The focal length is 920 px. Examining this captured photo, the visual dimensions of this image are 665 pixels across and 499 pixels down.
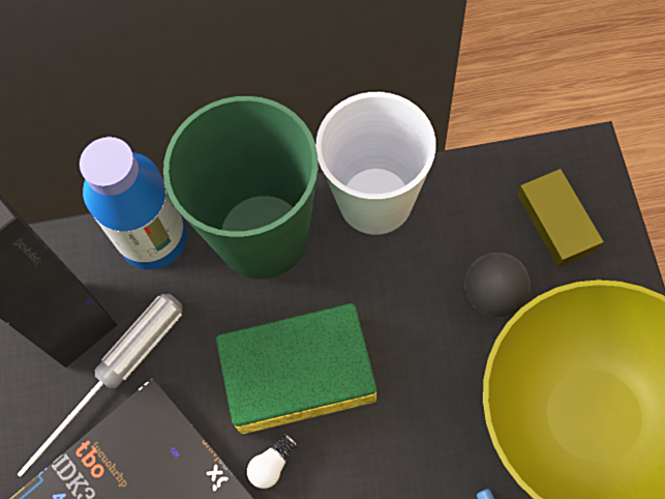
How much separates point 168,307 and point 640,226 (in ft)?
1.018

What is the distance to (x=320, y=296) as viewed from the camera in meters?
0.599

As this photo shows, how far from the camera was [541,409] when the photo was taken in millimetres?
563

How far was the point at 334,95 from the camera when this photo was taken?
1232 mm

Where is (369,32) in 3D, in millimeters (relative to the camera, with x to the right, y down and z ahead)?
(45, -260, 1109)

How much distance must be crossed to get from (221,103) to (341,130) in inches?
3.26

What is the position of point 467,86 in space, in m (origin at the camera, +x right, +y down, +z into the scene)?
(0.221, -0.265, 1.509)

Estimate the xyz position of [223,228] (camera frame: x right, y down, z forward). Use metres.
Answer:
(-0.072, -0.014, 0.615)

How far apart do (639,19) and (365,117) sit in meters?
1.122

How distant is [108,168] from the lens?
51.1 cm

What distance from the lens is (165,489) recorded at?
21.52 inches

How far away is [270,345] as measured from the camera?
55.7 centimetres

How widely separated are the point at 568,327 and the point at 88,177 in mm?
298

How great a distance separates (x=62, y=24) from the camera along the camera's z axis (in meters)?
0.993

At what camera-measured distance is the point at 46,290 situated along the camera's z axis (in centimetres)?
49.9

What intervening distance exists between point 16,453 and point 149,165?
20.0 centimetres

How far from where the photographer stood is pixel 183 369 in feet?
1.923
